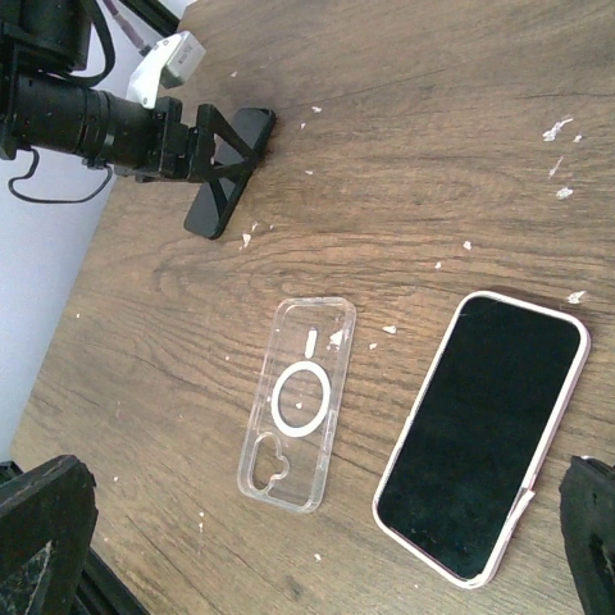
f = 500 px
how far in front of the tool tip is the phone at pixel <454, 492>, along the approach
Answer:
Approximately 13.1 cm.
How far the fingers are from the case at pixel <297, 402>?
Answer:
Around 28.2 cm to the case at pixel <297, 402>.
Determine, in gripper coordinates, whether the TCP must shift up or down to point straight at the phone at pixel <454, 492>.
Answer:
Move down.
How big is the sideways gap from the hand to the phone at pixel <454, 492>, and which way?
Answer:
Best guess: 7.0 cm to the right.
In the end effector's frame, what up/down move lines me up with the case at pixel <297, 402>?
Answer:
It's 15.2 cm down.
